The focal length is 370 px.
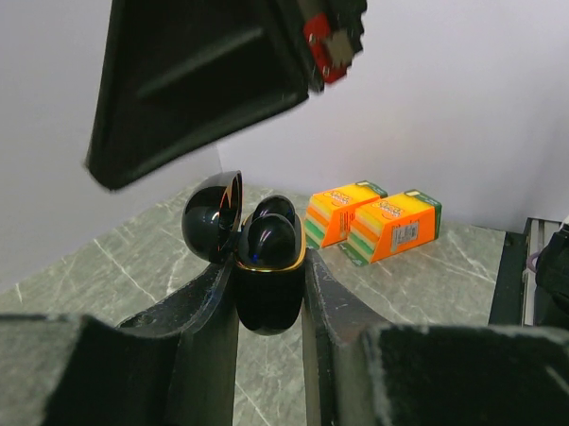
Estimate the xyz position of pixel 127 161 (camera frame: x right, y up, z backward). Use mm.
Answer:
(-54, 18, -127)

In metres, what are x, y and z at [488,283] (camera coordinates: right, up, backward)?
(0.291, -0.101, -0.522)

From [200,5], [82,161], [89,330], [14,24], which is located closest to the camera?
[89,330]

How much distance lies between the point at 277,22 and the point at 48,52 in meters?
0.664

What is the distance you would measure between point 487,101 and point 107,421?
68.5 cm

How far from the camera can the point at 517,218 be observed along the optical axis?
65.5cm

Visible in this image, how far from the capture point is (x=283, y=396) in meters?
0.404

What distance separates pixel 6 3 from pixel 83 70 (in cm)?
13.5

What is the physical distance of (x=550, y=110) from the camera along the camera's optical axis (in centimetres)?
55.3

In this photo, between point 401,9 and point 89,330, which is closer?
point 89,330

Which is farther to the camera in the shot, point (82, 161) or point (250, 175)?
point (250, 175)

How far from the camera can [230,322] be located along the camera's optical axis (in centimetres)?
10.3

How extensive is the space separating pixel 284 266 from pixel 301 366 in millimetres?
359

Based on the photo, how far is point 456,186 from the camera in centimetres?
68.5

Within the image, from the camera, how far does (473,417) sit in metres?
0.029

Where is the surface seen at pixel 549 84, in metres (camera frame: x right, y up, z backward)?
(0.395, 0.192, -0.540)

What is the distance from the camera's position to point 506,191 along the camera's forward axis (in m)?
0.642

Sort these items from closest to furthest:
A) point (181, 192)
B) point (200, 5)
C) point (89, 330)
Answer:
1. point (89, 330)
2. point (200, 5)
3. point (181, 192)

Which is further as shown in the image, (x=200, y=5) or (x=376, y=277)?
(x=376, y=277)

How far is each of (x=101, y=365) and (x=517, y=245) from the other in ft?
2.286

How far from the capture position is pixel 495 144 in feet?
2.022

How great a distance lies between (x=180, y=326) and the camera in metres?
0.073
